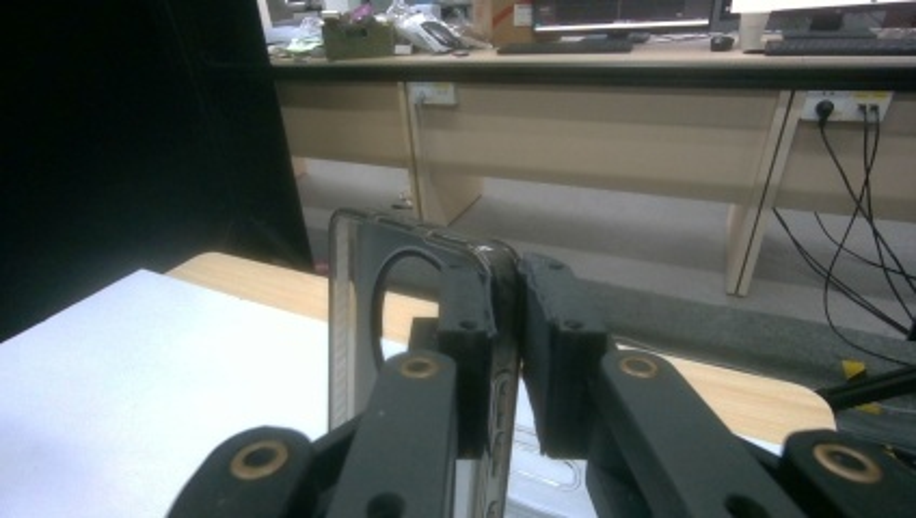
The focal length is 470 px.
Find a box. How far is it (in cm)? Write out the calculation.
Location: (493, 24)
Edge pixels: (474, 23), (530, 23)
Size in pixels = 530 - 474 = 56 px
Real size: about 21.4 cm
Depth = focal length * real size / size in pixels = 470 * 21.4 / 56 = 179.6 cm
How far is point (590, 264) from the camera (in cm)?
180.5
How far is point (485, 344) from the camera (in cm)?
7.9
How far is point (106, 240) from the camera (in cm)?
124.3
